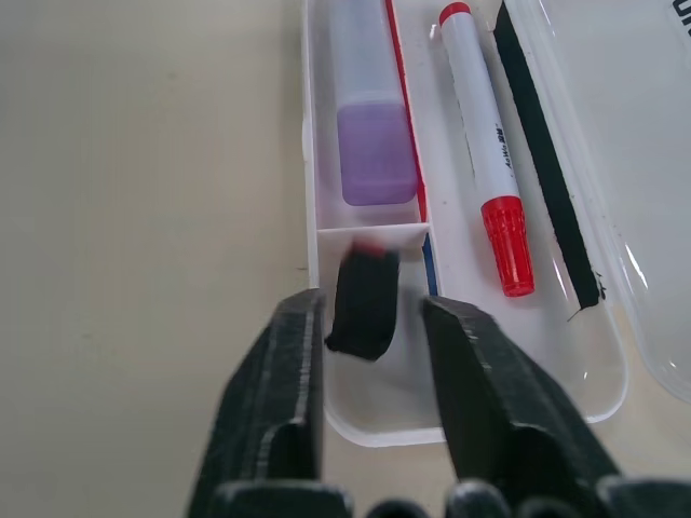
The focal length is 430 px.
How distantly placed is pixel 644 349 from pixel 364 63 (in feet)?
0.422

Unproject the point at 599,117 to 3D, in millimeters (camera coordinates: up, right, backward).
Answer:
(47, 85, -139)

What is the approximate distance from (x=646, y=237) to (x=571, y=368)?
43mm

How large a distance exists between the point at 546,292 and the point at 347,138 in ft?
0.266

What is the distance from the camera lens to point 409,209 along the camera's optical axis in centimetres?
14.0

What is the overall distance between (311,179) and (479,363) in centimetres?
9.2

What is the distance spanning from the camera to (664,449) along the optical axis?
114 mm

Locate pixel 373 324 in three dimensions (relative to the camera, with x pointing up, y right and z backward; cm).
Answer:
(-1.5, 0.8, -10.3)

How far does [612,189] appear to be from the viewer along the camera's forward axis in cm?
13.2

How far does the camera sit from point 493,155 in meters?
0.143

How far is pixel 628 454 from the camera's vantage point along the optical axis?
4.48 inches

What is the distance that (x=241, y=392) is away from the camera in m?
0.063

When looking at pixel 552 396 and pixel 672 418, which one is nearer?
pixel 552 396

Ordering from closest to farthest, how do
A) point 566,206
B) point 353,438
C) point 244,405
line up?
1. point 244,405
2. point 353,438
3. point 566,206

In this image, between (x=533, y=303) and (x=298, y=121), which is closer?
(x=533, y=303)

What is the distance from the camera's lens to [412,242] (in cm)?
13.5

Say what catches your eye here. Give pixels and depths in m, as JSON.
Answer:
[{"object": "red marker", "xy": [485, 145], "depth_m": 0.146}]

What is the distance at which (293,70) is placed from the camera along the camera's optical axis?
0.176m
